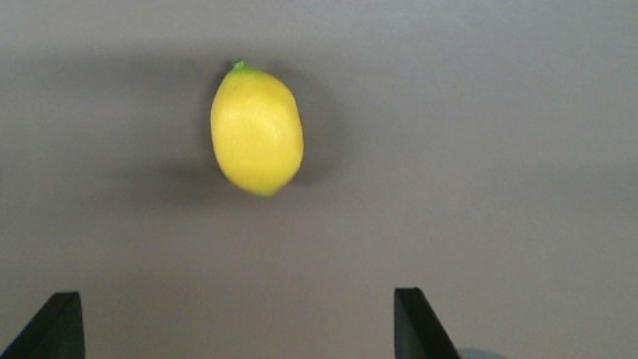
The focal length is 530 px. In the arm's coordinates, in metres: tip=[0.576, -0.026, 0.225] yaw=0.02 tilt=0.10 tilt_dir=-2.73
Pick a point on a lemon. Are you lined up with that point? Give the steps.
Lemon: pixel (258, 136)
Going straight down, the gripper lands at: (280, 155)
Error right in the image ≈ -0.013 m
Error up in the image ≈ 0.012 m
Image right, in the arm's axes = (cos(yaw), sin(yaw)) = (cos(0.02), sin(0.02)) = (1.000, 0.020)
Image up, in the arm's axes = (-sin(yaw), cos(yaw)) = (-0.020, 1.000)
Move = error right * image right + error up * image up = -0.013 * (1.000, 0.020) + 0.012 * (-0.020, 1.000) = (-0.013, 0.012) m
Target = tip + move = (0.576, -0.026) + (-0.013, 0.012) = (0.563, -0.014) m
Distance to move = sqrt((-0.013)^2 + 0.012^2) = 0.018 m
Lined up (within 0.02 m)? 0.018 < 0.02, so yes
